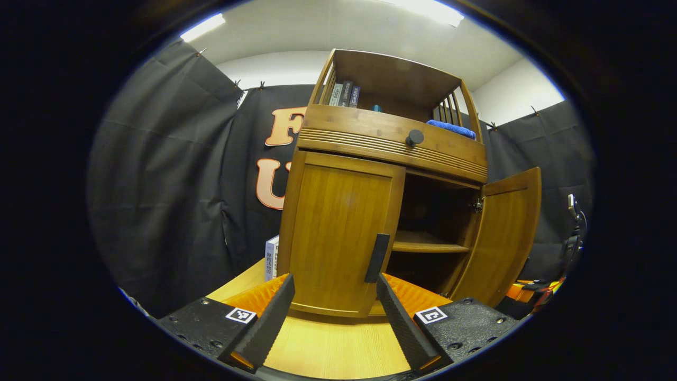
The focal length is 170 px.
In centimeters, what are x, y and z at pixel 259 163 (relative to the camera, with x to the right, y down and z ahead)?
(-47.2, -20.9, 92.8)

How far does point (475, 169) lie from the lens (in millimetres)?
361

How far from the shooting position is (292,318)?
398 mm

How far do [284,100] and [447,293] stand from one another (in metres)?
1.425

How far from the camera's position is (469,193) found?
1.363 feet

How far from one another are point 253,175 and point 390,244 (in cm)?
89.9

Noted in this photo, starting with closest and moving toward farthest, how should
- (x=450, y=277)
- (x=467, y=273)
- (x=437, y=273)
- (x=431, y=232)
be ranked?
1. (x=467, y=273)
2. (x=450, y=277)
3. (x=437, y=273)
4. (x=431, y=232)

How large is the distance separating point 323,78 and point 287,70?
915 mm

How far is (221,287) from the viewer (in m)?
0.426

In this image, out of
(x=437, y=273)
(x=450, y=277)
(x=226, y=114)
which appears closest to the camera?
(x=450, y=277)

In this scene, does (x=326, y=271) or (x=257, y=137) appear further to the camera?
(x=257, y=137)

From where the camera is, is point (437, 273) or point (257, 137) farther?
point (257, 137)

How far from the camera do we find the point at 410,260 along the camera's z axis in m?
0.728

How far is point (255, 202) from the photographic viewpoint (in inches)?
37.46

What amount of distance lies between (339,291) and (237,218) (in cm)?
86.3

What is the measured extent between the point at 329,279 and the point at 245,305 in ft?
1.121

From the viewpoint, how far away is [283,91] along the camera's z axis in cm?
94.1

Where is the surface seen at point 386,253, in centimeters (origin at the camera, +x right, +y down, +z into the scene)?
(11.4, 16.1, 36.5)

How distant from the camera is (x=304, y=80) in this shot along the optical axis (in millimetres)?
958

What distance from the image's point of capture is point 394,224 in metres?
0.372

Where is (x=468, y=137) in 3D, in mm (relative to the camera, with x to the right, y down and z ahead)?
(409, -200, 387)

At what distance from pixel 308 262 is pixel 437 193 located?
0.589 meters

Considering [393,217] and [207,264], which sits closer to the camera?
[393,217]
